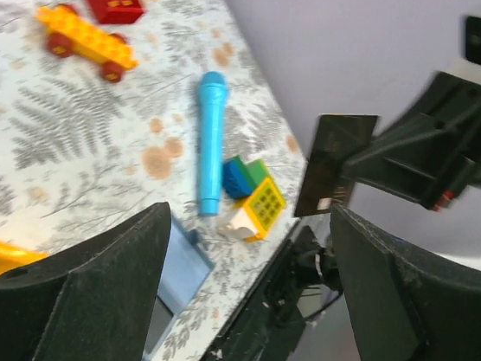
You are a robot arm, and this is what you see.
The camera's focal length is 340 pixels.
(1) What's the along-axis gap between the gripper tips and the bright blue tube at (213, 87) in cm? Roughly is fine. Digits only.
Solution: 36
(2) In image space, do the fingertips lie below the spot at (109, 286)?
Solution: no
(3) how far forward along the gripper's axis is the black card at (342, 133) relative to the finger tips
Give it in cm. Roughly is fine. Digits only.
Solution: 9
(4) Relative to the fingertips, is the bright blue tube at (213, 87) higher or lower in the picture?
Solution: higher
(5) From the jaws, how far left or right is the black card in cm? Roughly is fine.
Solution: right by 6
